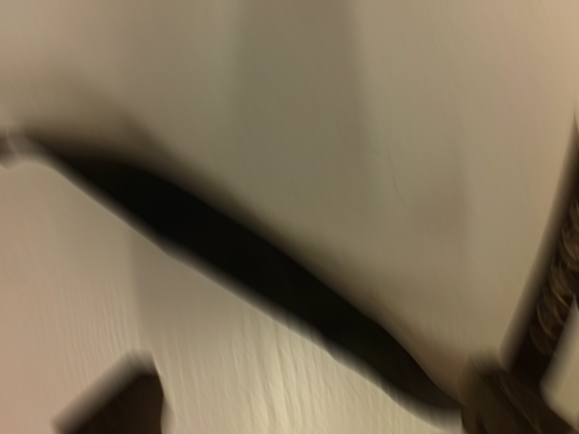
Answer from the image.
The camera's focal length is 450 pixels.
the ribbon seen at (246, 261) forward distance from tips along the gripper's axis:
71 mm
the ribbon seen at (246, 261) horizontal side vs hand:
left
